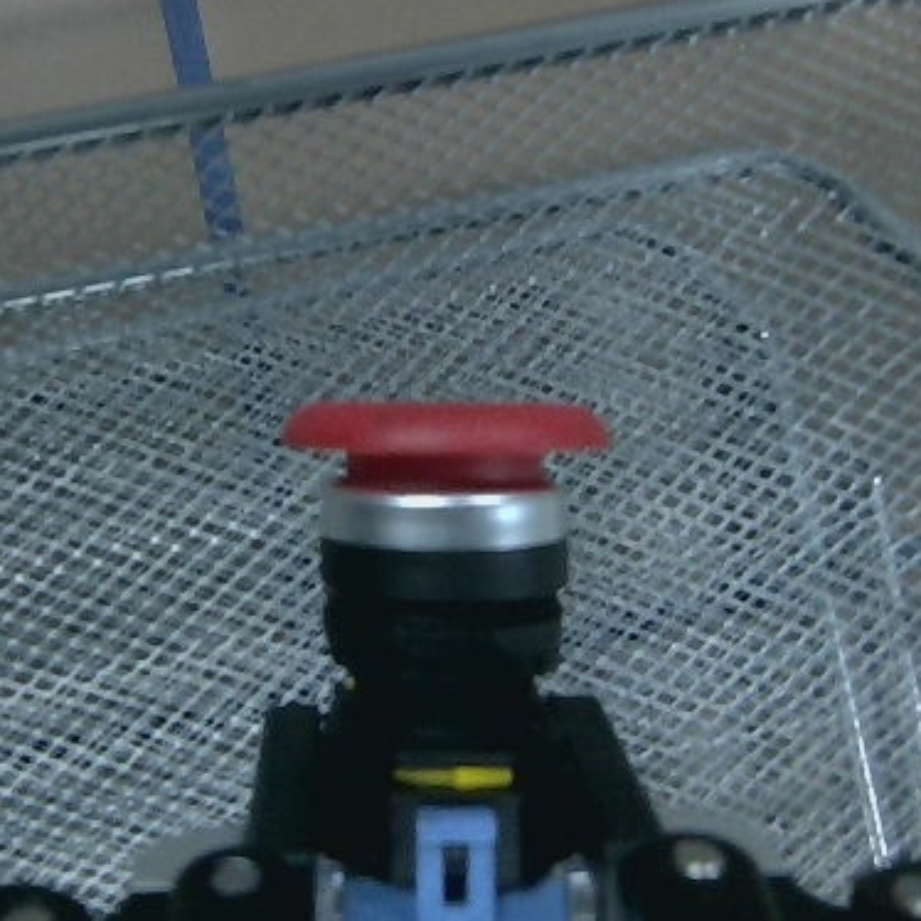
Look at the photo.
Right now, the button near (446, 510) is 4.6 cm from the gripper tips.
